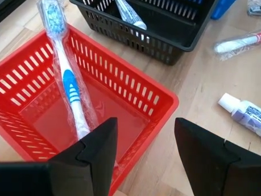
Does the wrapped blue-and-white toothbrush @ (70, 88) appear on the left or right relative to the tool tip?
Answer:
Left!
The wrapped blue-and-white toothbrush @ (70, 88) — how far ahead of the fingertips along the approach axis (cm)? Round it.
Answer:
About 7 cm, forward only.
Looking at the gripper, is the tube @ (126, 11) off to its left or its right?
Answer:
Pretty sure it's left.
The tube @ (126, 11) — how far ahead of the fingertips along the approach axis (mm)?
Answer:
Around 171 mm forward.
